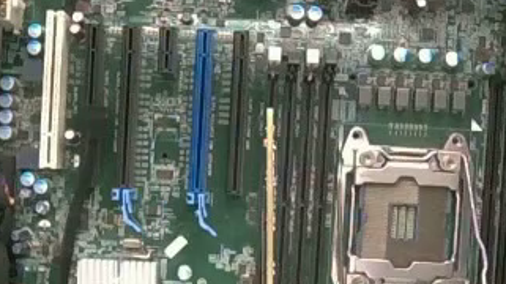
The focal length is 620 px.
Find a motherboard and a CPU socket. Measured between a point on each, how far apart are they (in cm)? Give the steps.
Motherboard: at (412, 78), depth ≈ 34.7 cm
CPU socket: at (402, 220), depth ≈ 34.8 cm
Offset across the image ≈ 8.0 cm
Depth offset = 34.8 - 34.7 = 0.1 cm
Distance = √(offset across the image² + depth offset²) = √(8.0² + 0.1²) = 8.0 cm
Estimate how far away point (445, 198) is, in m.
0.347
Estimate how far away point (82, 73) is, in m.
0.350
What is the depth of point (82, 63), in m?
0.349
